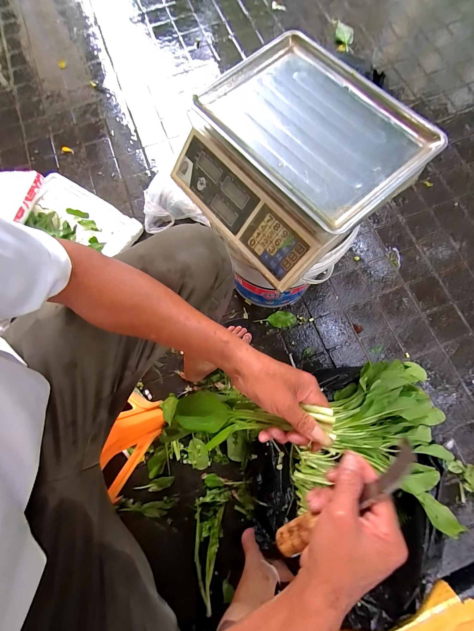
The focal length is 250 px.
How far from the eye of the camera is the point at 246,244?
0.435m

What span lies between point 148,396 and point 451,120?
1.486 meters

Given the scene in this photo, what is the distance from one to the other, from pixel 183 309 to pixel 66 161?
1110 millimetres

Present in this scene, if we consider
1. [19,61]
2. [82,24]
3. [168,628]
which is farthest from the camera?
[19,61]

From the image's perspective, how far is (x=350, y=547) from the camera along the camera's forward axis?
0.710ft

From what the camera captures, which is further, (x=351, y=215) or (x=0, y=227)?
(x=351, y=215)

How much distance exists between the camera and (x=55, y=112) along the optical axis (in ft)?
3.469

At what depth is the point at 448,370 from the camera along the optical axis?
0.745 metres

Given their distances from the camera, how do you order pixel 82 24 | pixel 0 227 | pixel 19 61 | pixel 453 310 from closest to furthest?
pixel 0 227 < pixel 453 310 < pixel 82 24 < pixel 19 61

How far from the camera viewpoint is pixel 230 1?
1.126m

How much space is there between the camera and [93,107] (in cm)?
101.2

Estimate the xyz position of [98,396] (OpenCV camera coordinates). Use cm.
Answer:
(-18.8, 11.0, 34.0)

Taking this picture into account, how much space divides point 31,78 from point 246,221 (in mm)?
1605

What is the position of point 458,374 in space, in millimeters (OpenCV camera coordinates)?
(652, 175, 742)

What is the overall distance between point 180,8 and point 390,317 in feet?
5.272

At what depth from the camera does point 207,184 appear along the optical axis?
0.453 metres

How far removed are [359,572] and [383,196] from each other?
41.9cm

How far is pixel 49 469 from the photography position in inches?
11.84

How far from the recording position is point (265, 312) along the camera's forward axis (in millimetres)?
800

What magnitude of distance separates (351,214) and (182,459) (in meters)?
0.721

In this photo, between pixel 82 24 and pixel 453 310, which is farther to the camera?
pixel 82 24

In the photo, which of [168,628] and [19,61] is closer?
[168,628]

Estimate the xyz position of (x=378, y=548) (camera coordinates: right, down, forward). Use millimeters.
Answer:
(122, 202, 217)
